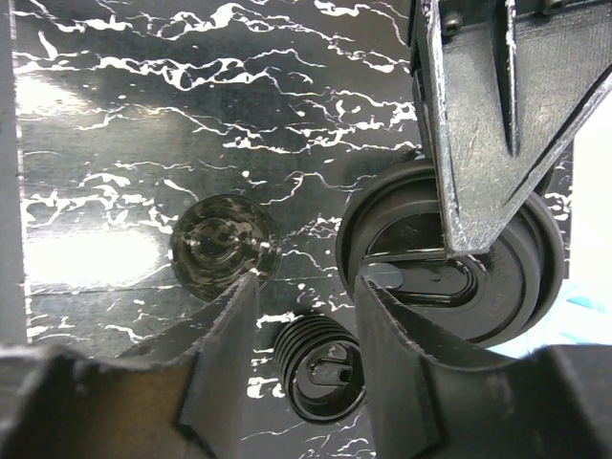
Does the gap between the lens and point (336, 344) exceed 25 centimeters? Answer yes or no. yes
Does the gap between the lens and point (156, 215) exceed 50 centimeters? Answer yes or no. no
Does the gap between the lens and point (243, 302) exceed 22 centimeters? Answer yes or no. no
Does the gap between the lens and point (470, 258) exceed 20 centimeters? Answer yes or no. no
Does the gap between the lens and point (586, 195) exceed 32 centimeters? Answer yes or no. yes
